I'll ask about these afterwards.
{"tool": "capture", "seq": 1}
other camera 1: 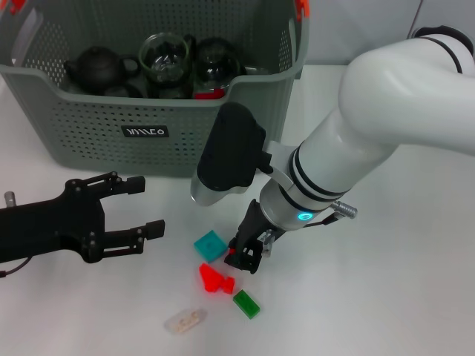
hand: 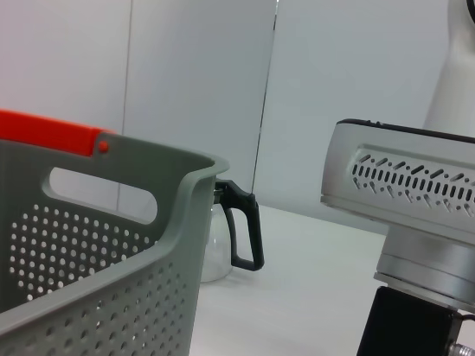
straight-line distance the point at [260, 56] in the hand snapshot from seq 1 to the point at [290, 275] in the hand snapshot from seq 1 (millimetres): 438
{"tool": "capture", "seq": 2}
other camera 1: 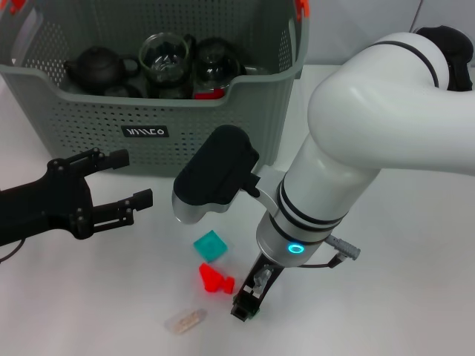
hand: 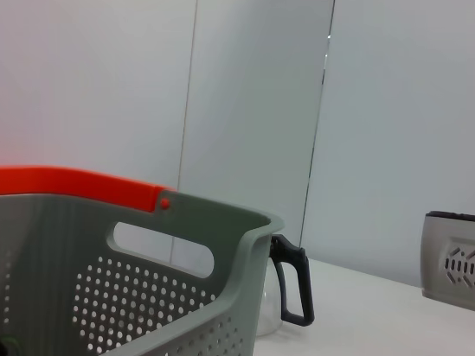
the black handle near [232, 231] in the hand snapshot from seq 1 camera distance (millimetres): 625
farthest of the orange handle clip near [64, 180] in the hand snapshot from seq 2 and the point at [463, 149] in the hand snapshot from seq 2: point at [463, 149] in the hand snapshot from seq 2
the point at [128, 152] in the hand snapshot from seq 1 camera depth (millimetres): 400
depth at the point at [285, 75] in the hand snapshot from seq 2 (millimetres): 867
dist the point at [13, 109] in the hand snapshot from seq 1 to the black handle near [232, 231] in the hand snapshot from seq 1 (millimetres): 272
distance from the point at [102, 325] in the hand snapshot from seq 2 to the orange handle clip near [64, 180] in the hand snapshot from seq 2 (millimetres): 132
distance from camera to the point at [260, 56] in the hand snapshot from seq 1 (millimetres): 944
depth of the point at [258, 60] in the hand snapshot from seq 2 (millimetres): 788
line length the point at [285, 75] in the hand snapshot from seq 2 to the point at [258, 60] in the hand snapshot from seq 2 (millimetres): 92
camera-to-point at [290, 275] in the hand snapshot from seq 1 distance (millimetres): 673
